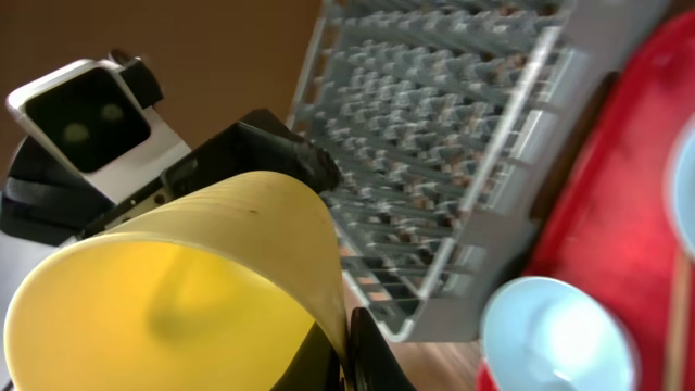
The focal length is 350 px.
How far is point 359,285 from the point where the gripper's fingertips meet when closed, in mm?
362

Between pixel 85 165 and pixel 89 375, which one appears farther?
pixel 85 165

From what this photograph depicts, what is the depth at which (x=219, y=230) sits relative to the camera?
0.262 feet

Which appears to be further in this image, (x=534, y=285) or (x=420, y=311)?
(x=420, y=311)

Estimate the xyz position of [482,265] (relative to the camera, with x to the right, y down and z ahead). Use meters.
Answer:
(0.138, 0.071, 0.349)

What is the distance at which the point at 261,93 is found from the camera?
0.787m

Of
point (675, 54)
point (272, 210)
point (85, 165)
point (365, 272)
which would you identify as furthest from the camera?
point (365, 272)

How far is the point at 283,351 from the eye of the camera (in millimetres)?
128

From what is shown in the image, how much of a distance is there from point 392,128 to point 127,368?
0.487 m

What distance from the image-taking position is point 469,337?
0.393 meters

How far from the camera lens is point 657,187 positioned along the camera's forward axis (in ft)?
0.904

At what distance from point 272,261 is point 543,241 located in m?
0.330

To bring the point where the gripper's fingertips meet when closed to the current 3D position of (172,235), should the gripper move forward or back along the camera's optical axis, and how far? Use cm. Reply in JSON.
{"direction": "back", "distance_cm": 2.4}

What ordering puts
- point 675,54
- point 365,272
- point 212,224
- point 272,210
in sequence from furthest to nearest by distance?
point 365,272, point 675,54, point 272,210, point 212,224

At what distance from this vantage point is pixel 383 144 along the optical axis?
1.827ft

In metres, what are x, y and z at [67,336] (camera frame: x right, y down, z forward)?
(-0.074, 0.038, 0.093)

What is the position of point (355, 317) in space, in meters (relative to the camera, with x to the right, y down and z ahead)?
(0.003, 0.029, 0.084)

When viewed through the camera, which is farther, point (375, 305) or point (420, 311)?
point (375, 305)

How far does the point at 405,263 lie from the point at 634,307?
0.736 feet

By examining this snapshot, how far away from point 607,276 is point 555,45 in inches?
7.71

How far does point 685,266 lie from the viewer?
25.5 cm

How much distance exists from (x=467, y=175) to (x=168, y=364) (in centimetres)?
38.0

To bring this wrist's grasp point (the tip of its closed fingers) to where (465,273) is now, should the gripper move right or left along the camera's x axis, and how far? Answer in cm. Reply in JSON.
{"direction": "right", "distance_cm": 11.9}

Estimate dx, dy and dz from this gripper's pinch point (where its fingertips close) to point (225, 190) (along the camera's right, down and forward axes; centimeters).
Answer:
(-3.8, -3.6, 1.8)

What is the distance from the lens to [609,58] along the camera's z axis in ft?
0.957

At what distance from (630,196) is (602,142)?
51 mm

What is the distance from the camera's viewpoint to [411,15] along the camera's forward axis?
1.736 feet
